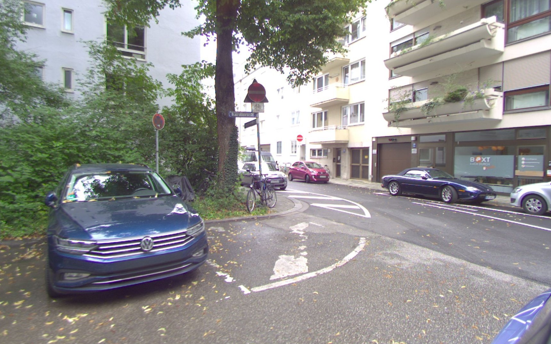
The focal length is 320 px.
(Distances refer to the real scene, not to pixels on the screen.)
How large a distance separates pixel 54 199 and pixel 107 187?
5.43 ft

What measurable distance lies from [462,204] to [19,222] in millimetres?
12616

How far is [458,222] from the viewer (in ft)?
26.0

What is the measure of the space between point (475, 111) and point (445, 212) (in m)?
6.51

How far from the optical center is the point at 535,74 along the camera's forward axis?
1260 cm

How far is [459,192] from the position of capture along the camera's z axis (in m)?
11.6

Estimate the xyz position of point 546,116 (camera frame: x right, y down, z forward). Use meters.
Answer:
(10.33, -2.03, 12.29)

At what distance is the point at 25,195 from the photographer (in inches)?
271

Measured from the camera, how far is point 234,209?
354 inches

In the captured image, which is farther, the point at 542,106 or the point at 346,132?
the point at 346,132

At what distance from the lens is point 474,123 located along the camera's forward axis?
14728mm

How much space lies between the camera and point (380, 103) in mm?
19973

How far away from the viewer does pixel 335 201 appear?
11317 mm

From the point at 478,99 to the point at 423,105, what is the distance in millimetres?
2518

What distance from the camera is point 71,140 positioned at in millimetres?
7515

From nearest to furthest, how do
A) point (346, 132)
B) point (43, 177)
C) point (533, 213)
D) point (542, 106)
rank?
point (43, 177)
point (533, 213)
point (542, 106)
point (346, 132)

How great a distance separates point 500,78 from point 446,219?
30.1 feet

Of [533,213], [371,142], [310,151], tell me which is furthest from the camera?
[310,151]

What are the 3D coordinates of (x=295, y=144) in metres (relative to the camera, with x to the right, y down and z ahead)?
(2.10, -2.73, 32.91)

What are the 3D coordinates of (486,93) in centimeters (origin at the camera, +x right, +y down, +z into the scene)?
(854, -305, 1292)

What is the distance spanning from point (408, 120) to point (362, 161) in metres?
6.10

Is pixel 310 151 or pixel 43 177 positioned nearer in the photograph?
pixel 43 177

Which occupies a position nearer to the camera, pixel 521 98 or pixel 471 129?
pixel 521 98
